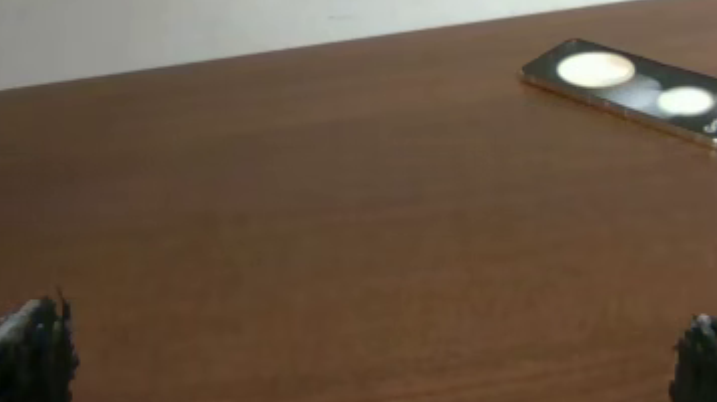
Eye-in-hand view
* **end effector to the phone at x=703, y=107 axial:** 318 millimeters
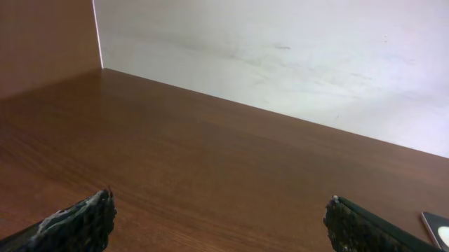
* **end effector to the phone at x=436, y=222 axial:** 178 millimeters
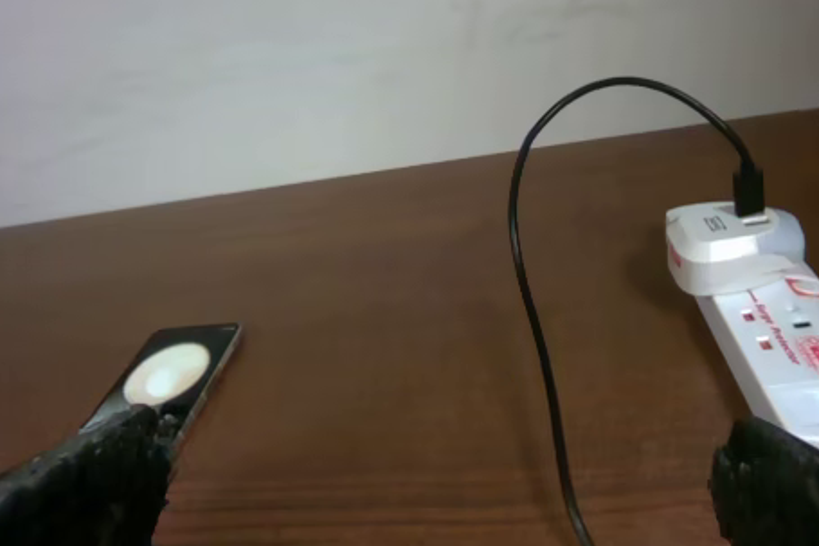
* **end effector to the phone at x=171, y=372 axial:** 237 millimeters
